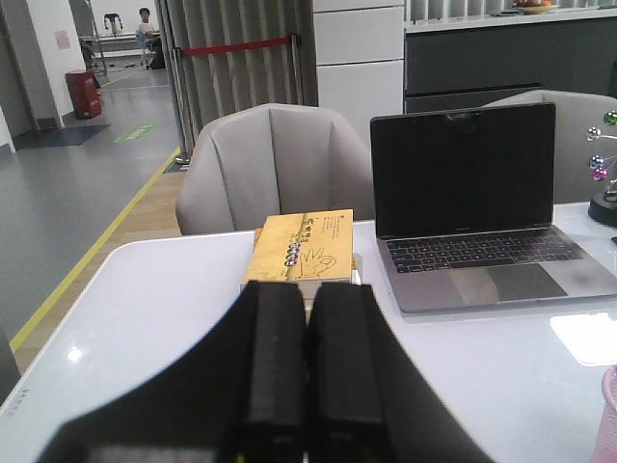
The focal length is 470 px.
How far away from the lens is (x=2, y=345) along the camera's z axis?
718mm

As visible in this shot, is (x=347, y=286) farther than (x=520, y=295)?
No

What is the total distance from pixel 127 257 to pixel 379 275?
444 millimetres

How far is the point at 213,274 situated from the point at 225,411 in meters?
0.707

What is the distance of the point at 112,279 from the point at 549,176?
2.410 ft

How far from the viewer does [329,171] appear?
113.0 centimetres

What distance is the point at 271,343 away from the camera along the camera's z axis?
0.092 m

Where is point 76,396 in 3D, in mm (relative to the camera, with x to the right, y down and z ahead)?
(-262, 211, 538)

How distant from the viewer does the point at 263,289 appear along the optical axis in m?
0.111

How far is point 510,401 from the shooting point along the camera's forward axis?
485 millimetres

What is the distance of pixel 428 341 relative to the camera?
0.576 m

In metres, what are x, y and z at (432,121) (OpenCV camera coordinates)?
(0.197, -0.142, 0.759)

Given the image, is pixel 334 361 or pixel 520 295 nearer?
pixel 334 361

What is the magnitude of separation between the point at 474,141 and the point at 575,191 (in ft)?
1.420

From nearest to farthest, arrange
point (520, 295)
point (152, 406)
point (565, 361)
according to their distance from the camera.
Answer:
point (152, 406) < point (565, 361) < point (520, 295)

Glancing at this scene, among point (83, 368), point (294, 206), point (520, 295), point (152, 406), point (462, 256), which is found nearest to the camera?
point (152, 406)

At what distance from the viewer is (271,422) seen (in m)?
0.074

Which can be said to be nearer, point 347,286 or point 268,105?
point 347,286

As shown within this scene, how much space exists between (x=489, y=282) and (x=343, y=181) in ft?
1.643

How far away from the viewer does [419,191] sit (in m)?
0.788

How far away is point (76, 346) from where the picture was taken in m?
0.621

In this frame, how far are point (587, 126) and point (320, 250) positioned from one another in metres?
0.735

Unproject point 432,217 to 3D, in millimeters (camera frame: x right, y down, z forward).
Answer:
(208, 13, 799)
